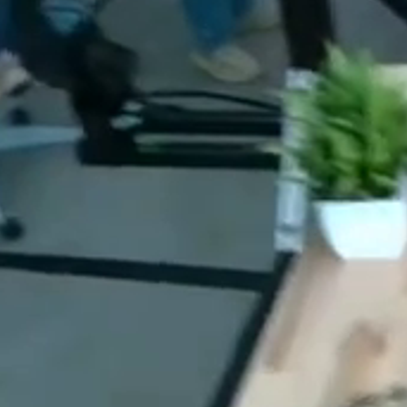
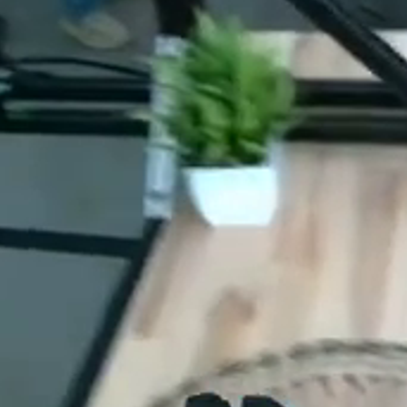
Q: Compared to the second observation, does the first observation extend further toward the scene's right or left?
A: left
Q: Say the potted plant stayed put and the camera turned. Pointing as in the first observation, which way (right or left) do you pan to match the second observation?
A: right
